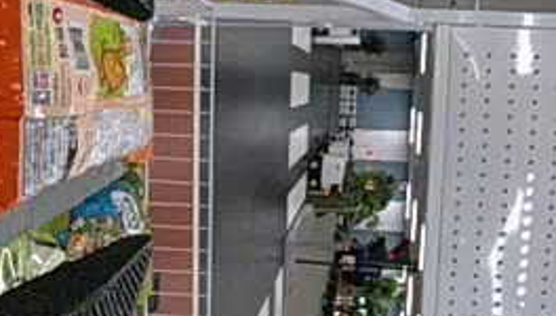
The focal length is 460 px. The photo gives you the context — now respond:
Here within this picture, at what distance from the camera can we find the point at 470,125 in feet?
1.545

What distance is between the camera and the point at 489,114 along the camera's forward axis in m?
0.466

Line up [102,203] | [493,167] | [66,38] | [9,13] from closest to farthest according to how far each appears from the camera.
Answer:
[9,13]
[66,38]
[102,203]
[493,167]

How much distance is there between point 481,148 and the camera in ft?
1.552

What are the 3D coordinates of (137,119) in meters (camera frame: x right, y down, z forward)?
(-0.131, -0.038, 0.448)

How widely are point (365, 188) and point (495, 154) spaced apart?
9110 mm

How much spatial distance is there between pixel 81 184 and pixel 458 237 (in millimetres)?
386

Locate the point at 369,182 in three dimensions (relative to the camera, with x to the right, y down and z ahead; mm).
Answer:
(1944, 503, 9506)

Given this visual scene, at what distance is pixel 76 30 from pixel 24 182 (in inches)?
4.46

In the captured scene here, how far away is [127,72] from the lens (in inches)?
16.32

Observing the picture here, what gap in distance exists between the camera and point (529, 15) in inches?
17.50

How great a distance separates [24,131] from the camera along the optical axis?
12.74 inches

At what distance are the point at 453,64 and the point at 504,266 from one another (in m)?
0.232

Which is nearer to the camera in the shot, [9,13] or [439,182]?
[9,13]

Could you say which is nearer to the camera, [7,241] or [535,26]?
[7,241]

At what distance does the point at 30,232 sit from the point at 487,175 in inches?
16.78

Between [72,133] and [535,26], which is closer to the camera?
[72,133]

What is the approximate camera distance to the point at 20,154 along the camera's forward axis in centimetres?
32.3

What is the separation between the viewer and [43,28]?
31.9 cm

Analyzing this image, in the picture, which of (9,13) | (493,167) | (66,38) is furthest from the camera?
(493,167)

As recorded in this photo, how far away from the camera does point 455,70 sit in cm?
46.5

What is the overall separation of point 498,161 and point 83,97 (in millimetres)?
404

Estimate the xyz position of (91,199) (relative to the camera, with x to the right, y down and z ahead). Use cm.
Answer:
(-16.5, 3.6, 43.4)
